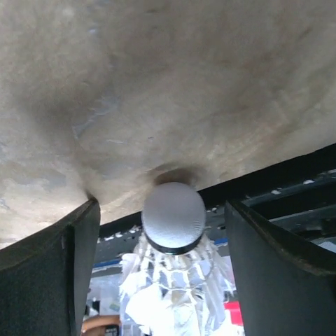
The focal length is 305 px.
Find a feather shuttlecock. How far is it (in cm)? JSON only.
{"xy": [173, 217], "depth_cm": 11.7}
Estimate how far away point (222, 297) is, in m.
0.15
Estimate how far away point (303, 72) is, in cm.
7.2
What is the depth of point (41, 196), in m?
0.14
